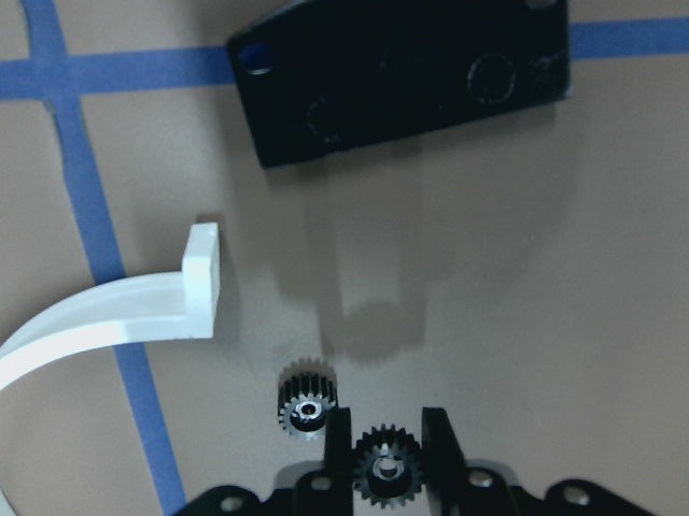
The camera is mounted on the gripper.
Point (223, 239) has a depth from the camera of 155mm.
From the lens, point (212, 205) is about 150mm away.
The distance from the camera to point (359, 366) is 179mm.
From the camera, point (235, 352) is more distant than point (254, 22) by 45mm.
The camera is separated from point (575, 192) by 162mm.
Between point (254, 22) and point (575, 192), the distance is 111mm.
Measured in 3D, the distance from point (318, 405) to point (235, 352) is 34mm.
The distance from the camera to point (318, 405) comes out to 174mm.
